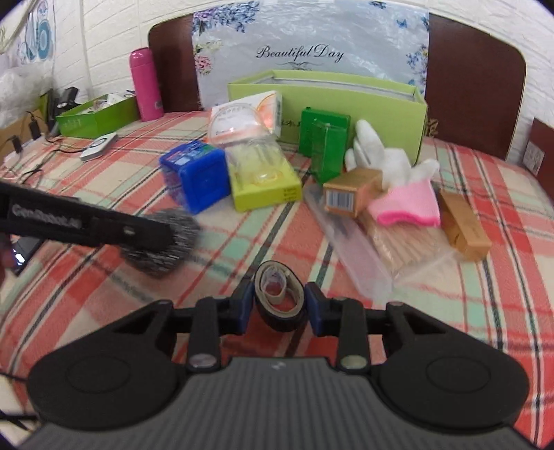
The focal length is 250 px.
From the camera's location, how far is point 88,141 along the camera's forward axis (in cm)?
48.5

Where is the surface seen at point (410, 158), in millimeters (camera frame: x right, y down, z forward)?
(174, -85, 298)

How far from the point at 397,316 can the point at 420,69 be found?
1.486 feet

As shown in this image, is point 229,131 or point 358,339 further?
point 229,131

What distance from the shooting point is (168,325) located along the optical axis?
0.075m

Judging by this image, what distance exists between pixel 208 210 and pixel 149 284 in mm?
99

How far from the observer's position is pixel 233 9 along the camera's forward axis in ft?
1.251

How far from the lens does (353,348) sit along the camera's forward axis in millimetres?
63

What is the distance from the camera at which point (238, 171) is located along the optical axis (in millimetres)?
268

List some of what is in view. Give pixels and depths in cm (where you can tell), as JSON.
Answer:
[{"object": "clear case", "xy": [350, 242]}, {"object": "brown headboard", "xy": [478, 83]}, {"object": "white-pink glove", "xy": [402, 187], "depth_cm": 23.0}, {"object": "white-orange packet", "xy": [247, 116], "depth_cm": 31.6}, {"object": "green box", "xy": [324, 145], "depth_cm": 22.9}, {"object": "blue box", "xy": [195, 175], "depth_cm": 22.8}]

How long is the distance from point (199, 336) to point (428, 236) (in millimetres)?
201

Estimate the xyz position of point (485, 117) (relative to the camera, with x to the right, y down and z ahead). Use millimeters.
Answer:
(387, -199, 331)

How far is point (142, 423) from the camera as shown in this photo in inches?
1.27

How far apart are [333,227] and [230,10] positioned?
488 mm

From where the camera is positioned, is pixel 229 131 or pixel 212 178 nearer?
pixel 212 178

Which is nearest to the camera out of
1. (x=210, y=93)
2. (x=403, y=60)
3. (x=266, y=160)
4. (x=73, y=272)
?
(x=73, y=272)

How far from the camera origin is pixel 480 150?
372mm

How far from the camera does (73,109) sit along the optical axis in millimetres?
557
